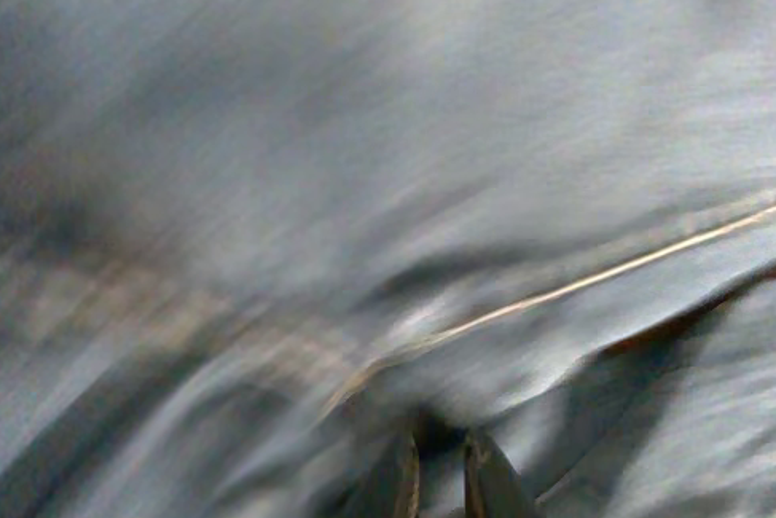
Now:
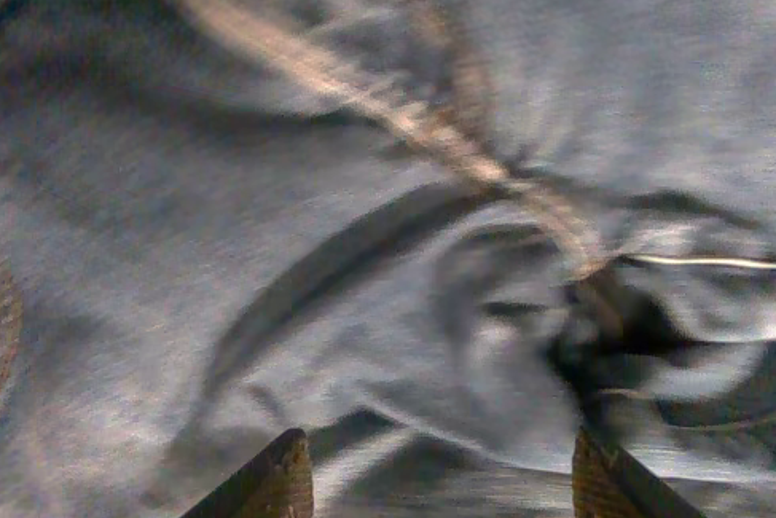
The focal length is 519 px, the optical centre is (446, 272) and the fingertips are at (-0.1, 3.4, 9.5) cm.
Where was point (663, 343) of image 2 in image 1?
[456, 435]
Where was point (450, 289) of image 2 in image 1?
[192, 474]
